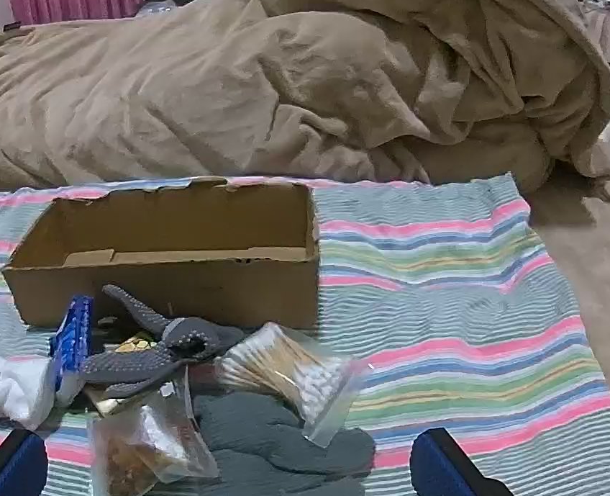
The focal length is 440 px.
Tell me the distance from the viewpoint to the blue packet at (70, 346). Answer in mm.
263 millimeters.
Now find how far the point at (21, 308) is from the rumpled tan duvet at (249, 96). Answer in mm.
345 millimeters.
Depth to the striped cloth at (450, 305), please. Answer in mm.
378 millimeters.
How far is the grey-green knit cloth at (277, 471) away from the striped cloth at (450, 305) (mm)?
219 millimeters.
How much more distant than the grey-green knit cloth at (277, 471) is the rumpled tan duvet at (249, 96) (mm)?
273 millimeters.
